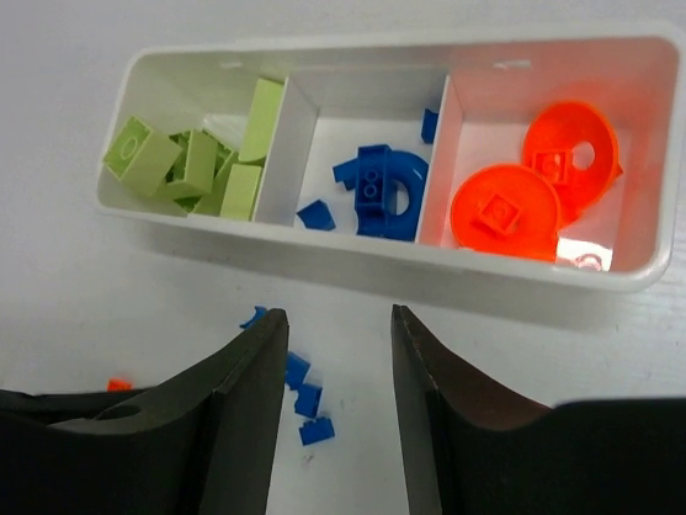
3D distance between the spot at 330,212 and the spot at 440,33: 4.3 inches
sensor-to-spot at 388,165 distance: 9.5 inches
line length the spot at 328,466 to the spot at 611,360: 5.7 inches
the spot at 440,33 camera range: 7.9 inches
the spot at 328,466 depth (from camera): 9.8 inches
